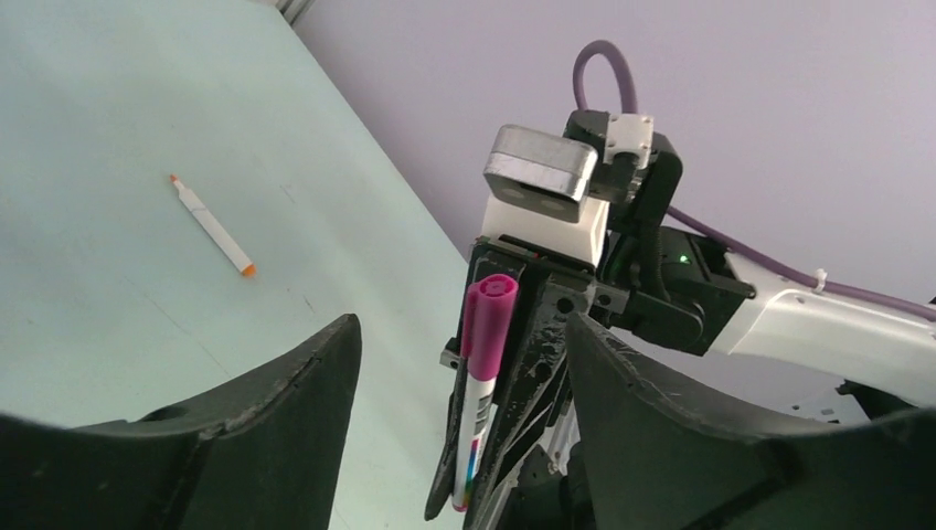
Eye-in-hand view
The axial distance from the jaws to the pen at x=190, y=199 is 0.234 m.
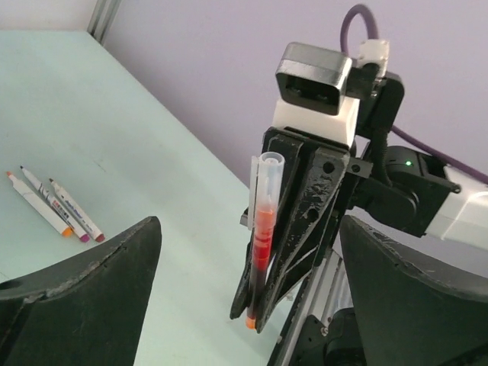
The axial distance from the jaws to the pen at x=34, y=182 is 0.189 m.
